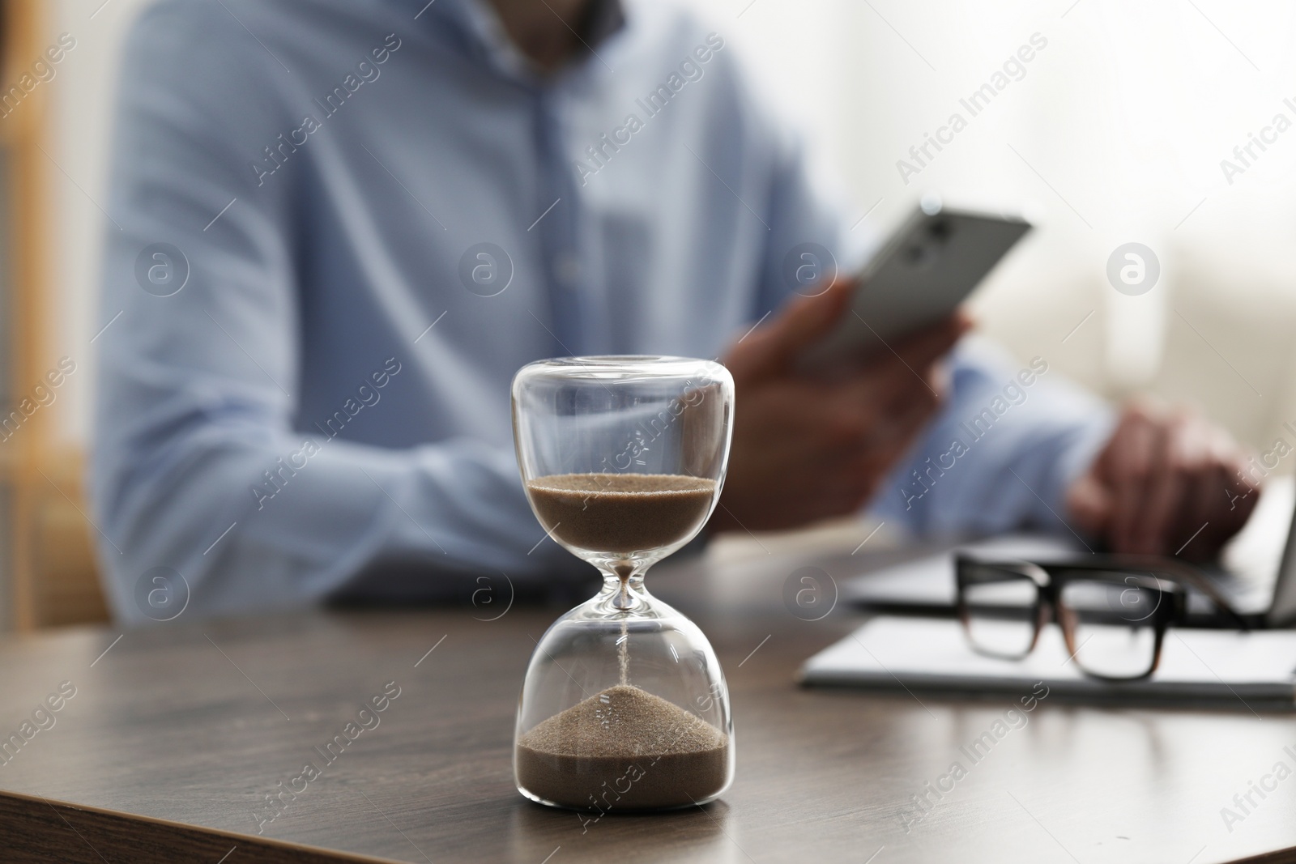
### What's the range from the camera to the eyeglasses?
As far as I can tell, the eyeglasses are 648 millimetres from the camera.

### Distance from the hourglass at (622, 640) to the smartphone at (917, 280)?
Straight-line distance, the smartphone at (917, 280) to the hourglass at (622, 640): 264 millimetres.

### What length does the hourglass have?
The estimate for the length of the hourglass is 111 millimetres.

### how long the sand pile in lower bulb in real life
Physically, the sand pile in lower bulb is about 52 millimetres in length.

